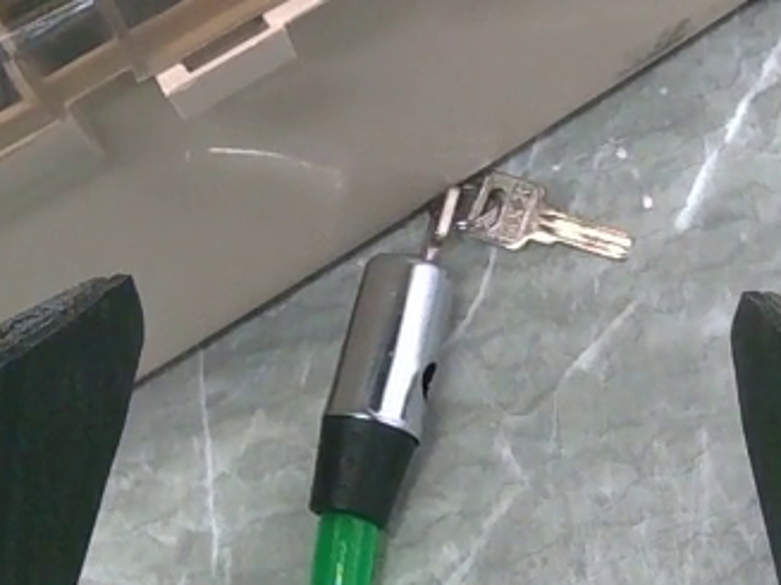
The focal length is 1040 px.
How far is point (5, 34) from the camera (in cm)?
15.4
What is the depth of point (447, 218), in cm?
25.3
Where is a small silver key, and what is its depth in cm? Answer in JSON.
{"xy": [505, 218], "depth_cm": 25.9}
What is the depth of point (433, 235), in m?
0.254
